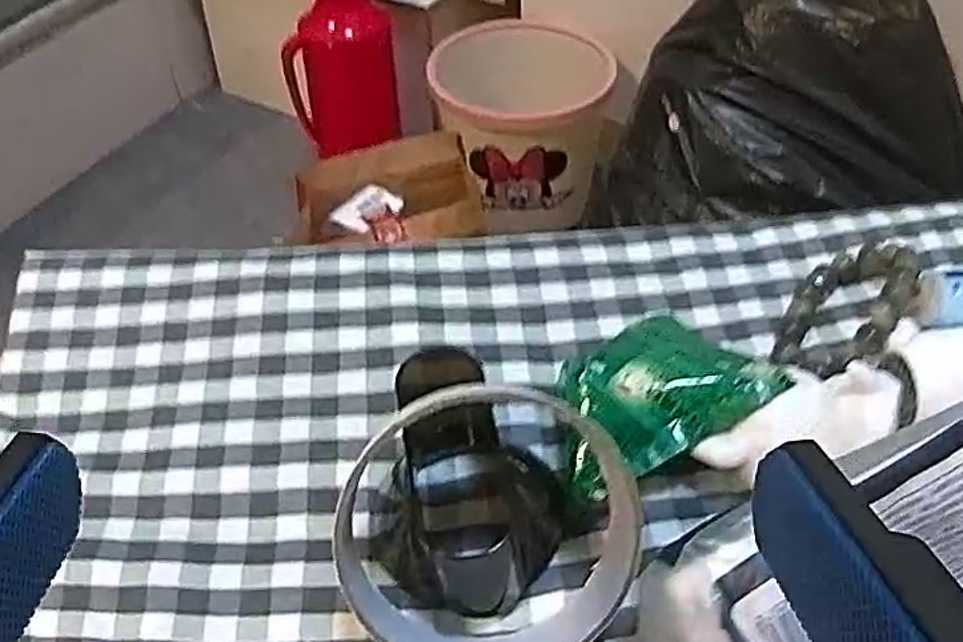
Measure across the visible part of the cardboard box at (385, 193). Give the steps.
Real span: about 17.5 cm
Opposite edges: (299, 205), (475, 182)
Apparent span = sqrt((475 - 299)^2 + (205 - 182)^2) = 177 px
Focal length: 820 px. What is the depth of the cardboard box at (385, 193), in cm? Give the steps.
Distance from the camera = focal length * real span / apparent span = 820 * 17.5 / 177 = 81.1 cm
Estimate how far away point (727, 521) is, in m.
0.181
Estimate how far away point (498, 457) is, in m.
0.220
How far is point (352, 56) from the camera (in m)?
0.991
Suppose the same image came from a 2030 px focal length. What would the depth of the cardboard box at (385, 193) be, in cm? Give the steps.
Distance from the camera = focal length * real span / apparent span = 2030 * 17.5 / 177 = 200.7 cm
